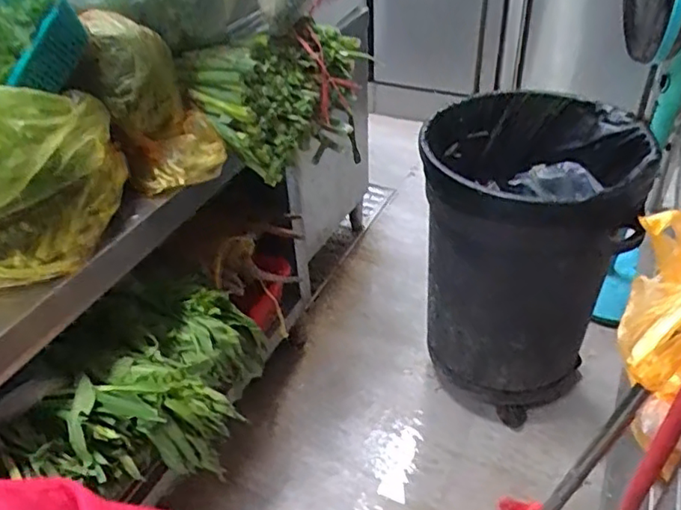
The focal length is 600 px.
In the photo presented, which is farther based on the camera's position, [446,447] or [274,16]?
[446,447]

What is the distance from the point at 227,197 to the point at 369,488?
80.5cm

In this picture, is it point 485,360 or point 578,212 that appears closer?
point 578,212

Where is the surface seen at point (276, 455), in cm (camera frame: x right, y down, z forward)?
(-16.1, 50.7, 150.4)

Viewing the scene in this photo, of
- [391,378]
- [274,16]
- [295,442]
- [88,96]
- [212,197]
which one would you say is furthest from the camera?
[391,378]

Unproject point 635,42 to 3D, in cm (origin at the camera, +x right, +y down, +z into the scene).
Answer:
(79.2, -57.1, 159.8)

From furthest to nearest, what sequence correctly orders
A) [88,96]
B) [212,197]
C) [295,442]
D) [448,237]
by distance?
1. [295,442]
2. [448,237]
3. [212,197]
4. [88,96]

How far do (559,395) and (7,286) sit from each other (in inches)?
56.86

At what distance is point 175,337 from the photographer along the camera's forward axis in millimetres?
1124

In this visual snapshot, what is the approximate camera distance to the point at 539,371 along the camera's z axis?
1515mm

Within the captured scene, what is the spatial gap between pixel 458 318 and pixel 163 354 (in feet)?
2.393

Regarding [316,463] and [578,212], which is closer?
[578,212]

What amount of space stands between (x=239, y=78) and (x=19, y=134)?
1.355ft

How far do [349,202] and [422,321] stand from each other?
0.559 m

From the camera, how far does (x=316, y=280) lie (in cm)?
203.7

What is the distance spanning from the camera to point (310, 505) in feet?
4.737

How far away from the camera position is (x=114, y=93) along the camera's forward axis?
3.354 feet

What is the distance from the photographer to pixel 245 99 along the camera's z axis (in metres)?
1.090

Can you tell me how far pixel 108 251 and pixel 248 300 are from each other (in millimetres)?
487

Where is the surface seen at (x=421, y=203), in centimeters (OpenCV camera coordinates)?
(31.6, -20.2, 231.7)

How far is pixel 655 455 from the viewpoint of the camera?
2.175ft

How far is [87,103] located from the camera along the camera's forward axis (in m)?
0.964

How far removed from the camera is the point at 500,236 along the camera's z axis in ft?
4.105
